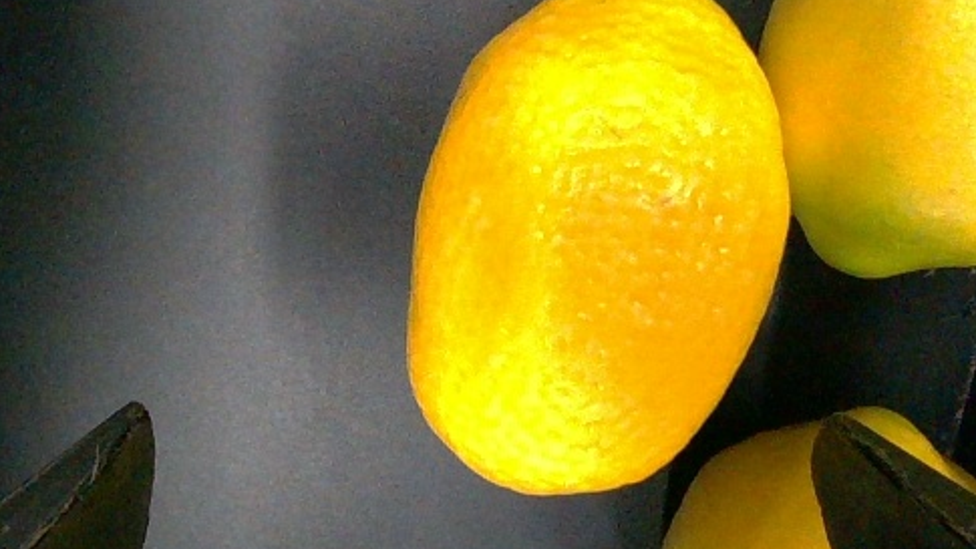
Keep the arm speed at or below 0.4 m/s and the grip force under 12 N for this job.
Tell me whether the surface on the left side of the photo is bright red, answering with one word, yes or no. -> No
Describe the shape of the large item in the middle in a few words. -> a rounded oval
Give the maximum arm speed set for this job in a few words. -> 0.4 m/s
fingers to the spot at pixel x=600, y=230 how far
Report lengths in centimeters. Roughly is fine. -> Around 3 cm, I'd say.
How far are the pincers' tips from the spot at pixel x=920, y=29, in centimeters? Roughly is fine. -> It measures 8 cm.
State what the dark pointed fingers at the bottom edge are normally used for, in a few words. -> gripping objects
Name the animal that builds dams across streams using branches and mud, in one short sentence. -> The beaver builds dams from branches and mud.
